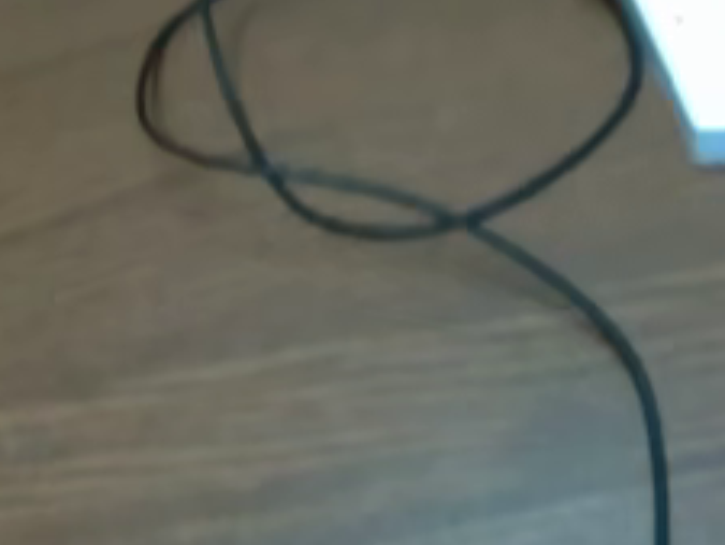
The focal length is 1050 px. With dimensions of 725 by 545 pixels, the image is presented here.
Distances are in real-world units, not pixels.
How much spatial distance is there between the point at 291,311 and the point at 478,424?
9.3 cm

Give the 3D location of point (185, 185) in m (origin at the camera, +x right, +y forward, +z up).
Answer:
(-0.084, 0.484, 0.041)

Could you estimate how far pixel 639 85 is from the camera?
45.9 cm

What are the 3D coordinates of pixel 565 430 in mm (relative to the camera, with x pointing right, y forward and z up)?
(71, 383, -56)

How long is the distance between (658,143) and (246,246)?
0.580 ft

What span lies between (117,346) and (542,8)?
24.9cm

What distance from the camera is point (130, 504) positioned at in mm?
402

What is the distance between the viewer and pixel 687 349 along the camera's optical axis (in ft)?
1.280

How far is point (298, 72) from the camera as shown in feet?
1.667

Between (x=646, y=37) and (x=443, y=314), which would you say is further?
(x=646, y=37)

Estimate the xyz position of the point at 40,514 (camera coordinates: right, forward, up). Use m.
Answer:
(-0.129, 0.407, -0.097)

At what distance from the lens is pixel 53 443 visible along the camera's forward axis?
1.388 feet

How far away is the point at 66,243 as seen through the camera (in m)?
0.482

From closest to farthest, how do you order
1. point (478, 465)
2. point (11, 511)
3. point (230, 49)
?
1. point (478, 465)
2. point (11, 511)
3. point (230, 49)

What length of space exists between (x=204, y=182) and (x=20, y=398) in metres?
0.129

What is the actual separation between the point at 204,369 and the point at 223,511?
6.3 cm

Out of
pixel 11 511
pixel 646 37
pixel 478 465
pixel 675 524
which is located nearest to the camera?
pixel 675 524

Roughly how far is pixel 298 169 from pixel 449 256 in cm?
8.6

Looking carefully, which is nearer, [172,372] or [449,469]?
[449,469]

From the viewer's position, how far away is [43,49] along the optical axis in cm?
56.1

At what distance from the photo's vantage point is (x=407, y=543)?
1.222 feet

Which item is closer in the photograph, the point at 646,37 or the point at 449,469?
the point at 449,469

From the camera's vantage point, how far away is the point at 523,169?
44.8 cm
